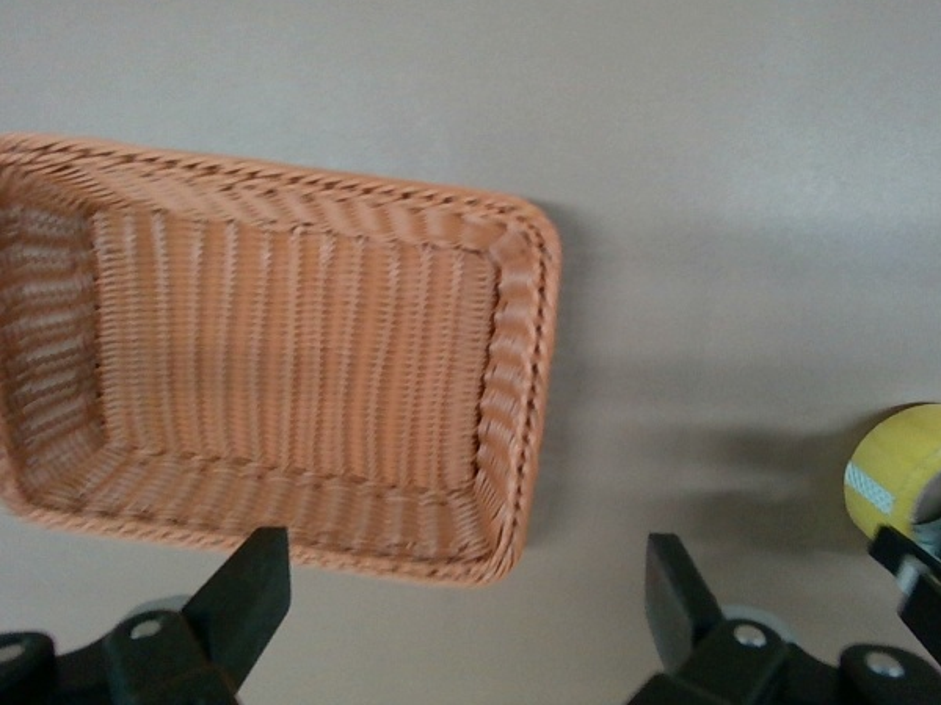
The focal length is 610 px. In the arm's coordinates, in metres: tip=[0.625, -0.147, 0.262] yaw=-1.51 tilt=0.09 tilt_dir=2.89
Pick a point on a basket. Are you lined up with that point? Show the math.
Basket: pixel (245, 343)
Where the gripper would land: (500, 370)
Gap right in the image ~ -0.176 m
Gap up in the image ~ 0.017 m
Image right, in the arm's axes = (cos(yaw), sin(yaw)) = (cos(-1.51), sin(-1.51)) = (0.061, -0.998)
Image up, in the arm's axes = (-sin(yaw), cos(yaw)) = (0.998, 0.061)
Move = gap right * image right + gap up * image up = -0.176 * (0.061, -0.998) + 0.017 * (0.998, 0.061) = (0.006, 0.177) m
Target = tip + move = (0.625, -0.147) + (0.006, 0.177) = (0.631, 0.030) m
Length of the move = sqrt(0.006**2 + 0.177**2) = 0.177 m
Lined up (within 0.02 m)? 0.177 >= 0.02, so no
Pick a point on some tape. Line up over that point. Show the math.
Tape: pixel (926, 439)
Where the gripper would land: (500, 370)
Gap right in the image ~ 0.268 m
Gap up in the image ~ -0.046 m
Image right, in the arm's axes = (cos(yaw), sin(yaw)) = (cos(-1.51), sin(-1.51)) = (0.061, -0.998)
Image up, in the arm's axes = (-sin(yaw), cos(yaw)) = (0.998, 0.061)
Move = gap right * image right + gap up * image up = 0.268 * (0.061, -0.998) + (-0.046) * (0.998, 0.061) = (-0.030, -0.270) m
Target = tip + move = (0.625, -0.147) + (-0.030, -0.270) = (0.595, -0.417) m
Length of the move = sqrt((-0.030)**2 + (-0.270)**2) = 0.272 m
Lined up before the move (within 0.02 m)? 0.272 >= 0.02, so no
